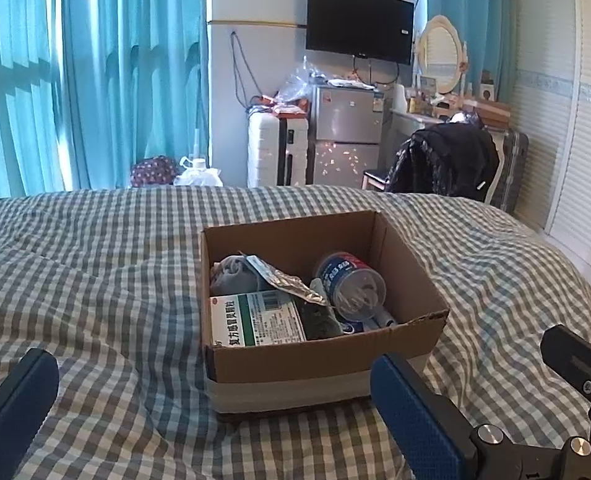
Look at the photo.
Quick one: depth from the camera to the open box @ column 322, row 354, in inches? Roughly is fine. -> Roughly 11 inches.
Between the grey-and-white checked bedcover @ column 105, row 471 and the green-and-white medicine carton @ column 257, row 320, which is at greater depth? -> It's the green-and-white medicine carton.
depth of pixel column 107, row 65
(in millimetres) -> About 1624 millimetres from the camera.
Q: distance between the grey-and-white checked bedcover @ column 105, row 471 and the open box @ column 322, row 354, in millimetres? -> I get 181 millimetres.
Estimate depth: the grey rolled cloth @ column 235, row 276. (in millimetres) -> Roughly 345 millimetres from the viewpoint.
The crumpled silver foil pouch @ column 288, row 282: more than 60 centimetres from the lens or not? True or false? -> false
